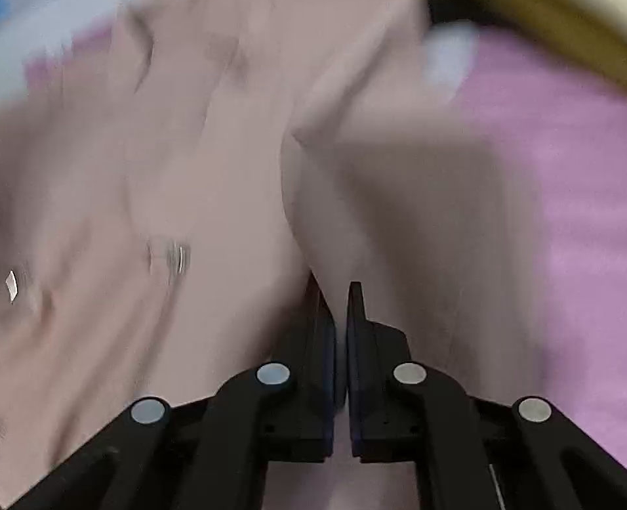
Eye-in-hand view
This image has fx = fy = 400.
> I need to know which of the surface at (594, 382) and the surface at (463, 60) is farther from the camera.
The surface at (463, 60)
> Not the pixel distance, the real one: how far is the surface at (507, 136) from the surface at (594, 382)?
12.7 centimeters
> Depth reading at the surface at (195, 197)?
20.4 centimeters
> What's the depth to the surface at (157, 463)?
6.2 centimeters
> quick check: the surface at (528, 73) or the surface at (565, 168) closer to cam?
The surface at (565, 168)
